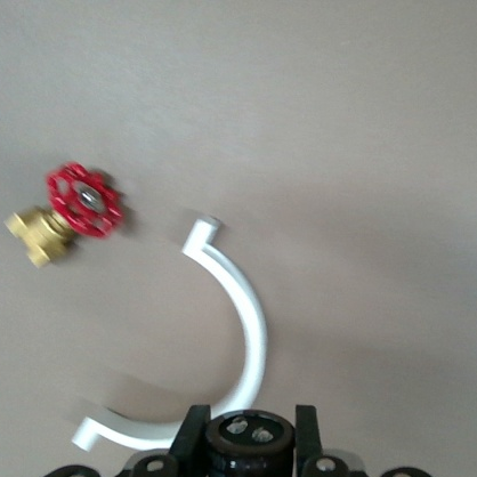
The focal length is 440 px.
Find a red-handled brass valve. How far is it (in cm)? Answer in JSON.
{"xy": [86, 208], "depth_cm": 27.3}
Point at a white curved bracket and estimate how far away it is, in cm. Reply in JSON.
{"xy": [142, 436], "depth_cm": 33.1}
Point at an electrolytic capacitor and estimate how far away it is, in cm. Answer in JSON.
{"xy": [250, 442], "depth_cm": 13.5}
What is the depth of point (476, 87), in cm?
28.3
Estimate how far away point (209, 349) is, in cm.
33.3
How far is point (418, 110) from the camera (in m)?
0.29
